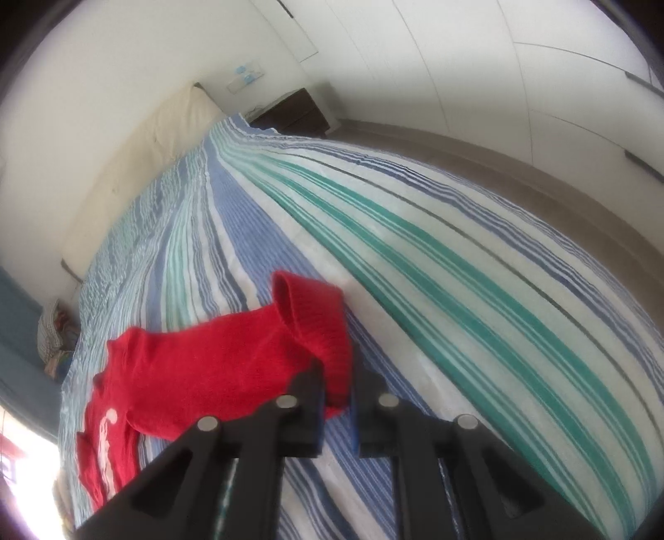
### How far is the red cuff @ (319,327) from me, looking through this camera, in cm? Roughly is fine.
13 centimeters.

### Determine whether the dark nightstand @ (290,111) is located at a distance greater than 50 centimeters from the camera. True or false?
True.

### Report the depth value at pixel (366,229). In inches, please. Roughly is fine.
7 inches.

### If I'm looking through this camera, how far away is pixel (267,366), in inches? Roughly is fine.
6 inches.

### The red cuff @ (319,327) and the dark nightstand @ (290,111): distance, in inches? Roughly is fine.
57 inches.

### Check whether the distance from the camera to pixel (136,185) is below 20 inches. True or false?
False.

